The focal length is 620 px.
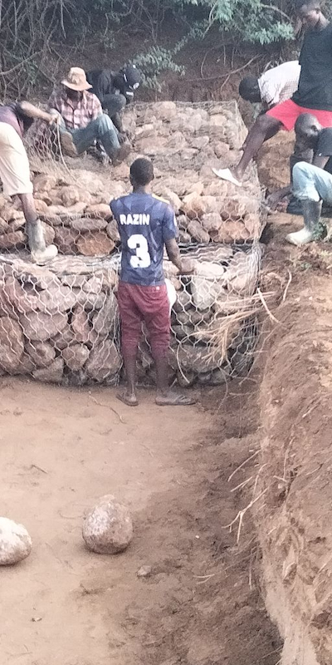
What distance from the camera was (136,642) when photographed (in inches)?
103

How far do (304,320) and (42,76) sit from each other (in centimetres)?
698

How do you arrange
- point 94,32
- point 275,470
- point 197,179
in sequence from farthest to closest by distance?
point 94,32 → point 197,179 → point 275,470

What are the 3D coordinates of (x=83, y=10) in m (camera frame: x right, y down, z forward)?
(-1.18, -4.61, 8.91)

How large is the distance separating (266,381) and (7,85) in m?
7.01

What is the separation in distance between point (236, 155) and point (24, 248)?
118 inches

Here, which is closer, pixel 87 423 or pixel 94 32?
pixel 87 423

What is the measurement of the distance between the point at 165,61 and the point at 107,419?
634 centimetres

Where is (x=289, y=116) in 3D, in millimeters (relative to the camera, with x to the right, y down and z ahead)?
(1016, -1775, 5125)

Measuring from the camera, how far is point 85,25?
9.06 meters

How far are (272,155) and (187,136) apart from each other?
3.57 feet

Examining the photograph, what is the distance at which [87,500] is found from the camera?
3523 mm

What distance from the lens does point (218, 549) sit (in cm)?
313

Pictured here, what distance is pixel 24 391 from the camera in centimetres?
464

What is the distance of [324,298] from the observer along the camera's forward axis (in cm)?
372

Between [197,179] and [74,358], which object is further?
[197,179]

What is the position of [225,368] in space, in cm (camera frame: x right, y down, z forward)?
(46, 28, 479)

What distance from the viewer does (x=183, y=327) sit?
185 inches

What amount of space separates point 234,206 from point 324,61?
137 cm

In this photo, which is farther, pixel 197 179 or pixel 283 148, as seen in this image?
pixel 283 148

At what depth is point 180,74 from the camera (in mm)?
9102

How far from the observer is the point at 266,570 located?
8.61 feet

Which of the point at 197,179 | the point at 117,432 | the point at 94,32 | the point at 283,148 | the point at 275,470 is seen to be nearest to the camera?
the point at 275,470
